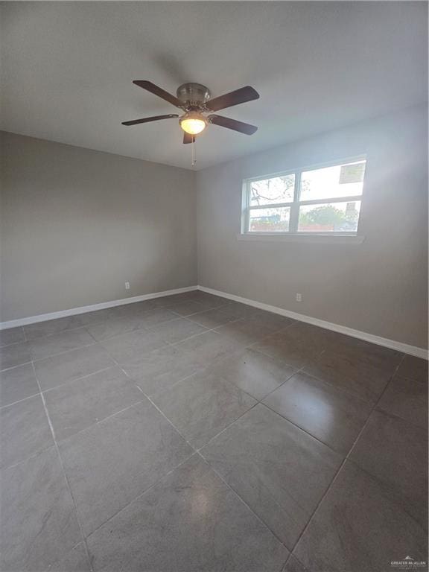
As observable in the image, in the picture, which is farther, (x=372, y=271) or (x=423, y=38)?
(x=372, y=271)

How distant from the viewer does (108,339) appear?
113 inches

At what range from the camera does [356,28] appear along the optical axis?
4.58 ft

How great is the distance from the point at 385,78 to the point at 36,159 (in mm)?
4059

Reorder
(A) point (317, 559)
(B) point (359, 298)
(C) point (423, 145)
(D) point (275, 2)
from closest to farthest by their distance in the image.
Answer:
(A) point (317, 559), (D) point (275, 2), (C) point (423, 145), (B) point (359, 298)

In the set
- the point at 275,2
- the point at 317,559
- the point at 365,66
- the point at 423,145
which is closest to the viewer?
the point at 317,559

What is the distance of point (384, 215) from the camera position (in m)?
2.53

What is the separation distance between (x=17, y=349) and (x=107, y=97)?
2849mm

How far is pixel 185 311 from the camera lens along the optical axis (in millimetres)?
3844

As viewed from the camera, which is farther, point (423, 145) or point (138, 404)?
point (423, 145)

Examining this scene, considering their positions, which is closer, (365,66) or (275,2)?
(275,2)

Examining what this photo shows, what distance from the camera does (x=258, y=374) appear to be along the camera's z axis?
2164 mm

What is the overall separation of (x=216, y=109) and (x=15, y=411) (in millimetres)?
2845

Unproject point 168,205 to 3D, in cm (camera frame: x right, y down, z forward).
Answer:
(-92, -161, 452)

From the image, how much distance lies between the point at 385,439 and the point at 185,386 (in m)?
1.49

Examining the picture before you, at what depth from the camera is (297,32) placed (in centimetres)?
143

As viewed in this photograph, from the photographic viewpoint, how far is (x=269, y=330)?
3109mm

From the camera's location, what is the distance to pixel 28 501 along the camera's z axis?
1135mm

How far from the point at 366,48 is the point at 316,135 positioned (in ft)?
4.81

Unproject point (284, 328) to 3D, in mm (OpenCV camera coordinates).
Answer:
(996, 596, 3182)

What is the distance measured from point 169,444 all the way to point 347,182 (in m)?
3.31

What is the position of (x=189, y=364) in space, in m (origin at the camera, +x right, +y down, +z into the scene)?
(-0.26, 0.81, 2.32)

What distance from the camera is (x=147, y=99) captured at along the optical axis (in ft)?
7.00
